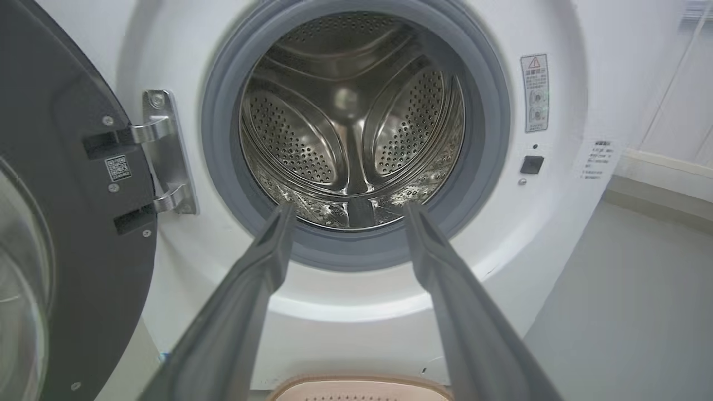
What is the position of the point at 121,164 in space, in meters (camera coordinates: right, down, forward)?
(-0.205, -0.026, 0.234)

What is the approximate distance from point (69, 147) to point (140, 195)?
0.227 feet

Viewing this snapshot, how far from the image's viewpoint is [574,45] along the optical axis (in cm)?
25.3

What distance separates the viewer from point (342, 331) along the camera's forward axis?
0.422 metres

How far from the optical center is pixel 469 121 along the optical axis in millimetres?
327

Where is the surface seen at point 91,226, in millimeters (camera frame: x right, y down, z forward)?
(-224, 28, 225)

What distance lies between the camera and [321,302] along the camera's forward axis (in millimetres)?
414

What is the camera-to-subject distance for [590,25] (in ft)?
0.784

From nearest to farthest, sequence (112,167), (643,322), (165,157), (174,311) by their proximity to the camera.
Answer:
(112,167)
(165,157)
(174,311)
(643,322)

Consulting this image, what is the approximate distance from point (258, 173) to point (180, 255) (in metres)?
0.152

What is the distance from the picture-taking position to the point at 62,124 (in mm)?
192

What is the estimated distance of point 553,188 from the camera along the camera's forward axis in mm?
327

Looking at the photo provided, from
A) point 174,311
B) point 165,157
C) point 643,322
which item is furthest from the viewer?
point 643,322

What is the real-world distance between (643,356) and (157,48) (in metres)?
1.080

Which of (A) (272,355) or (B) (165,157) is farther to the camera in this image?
(A) (272,355)

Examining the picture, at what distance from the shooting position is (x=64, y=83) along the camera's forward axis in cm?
18.7

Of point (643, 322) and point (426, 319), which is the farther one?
point (643, 322)

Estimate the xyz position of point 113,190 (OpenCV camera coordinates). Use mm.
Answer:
(-212, -2, 234)

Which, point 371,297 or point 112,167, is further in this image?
point 371,297

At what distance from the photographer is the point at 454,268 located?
0.240ft

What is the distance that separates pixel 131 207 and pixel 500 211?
1.354 ft

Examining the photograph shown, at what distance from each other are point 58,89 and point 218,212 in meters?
0.187

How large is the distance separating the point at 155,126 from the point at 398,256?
318mm
